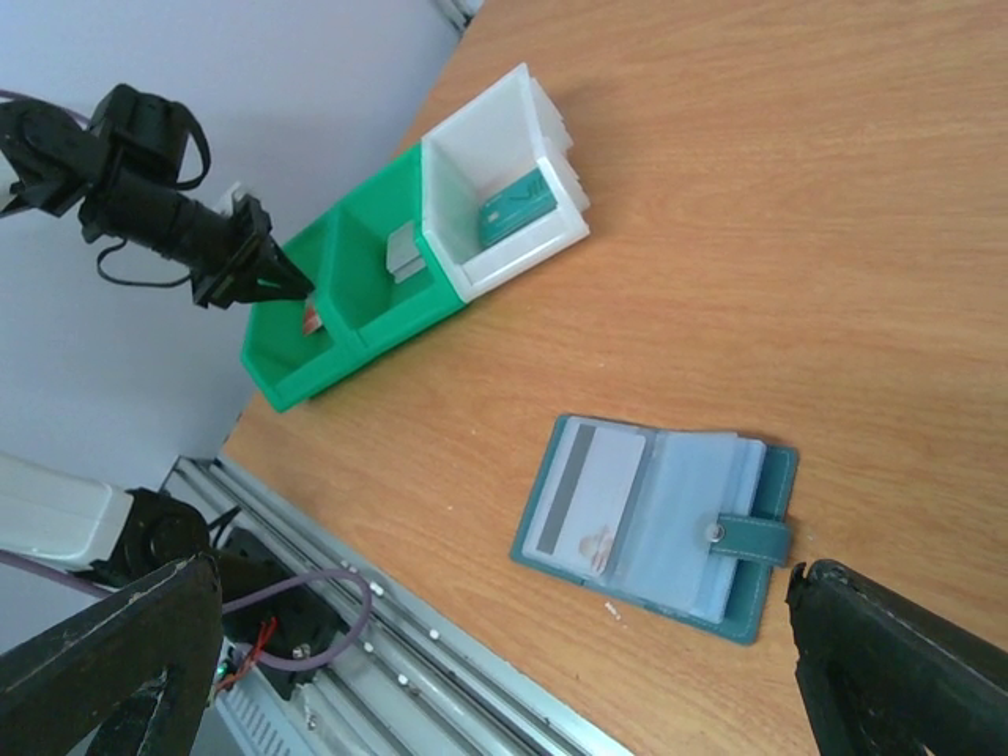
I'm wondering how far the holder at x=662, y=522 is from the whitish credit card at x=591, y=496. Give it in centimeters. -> 5.1
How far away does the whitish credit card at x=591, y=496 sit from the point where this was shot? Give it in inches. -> 14.8
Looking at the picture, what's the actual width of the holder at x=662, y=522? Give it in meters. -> 0.099
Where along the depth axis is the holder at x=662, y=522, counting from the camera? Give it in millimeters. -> 337
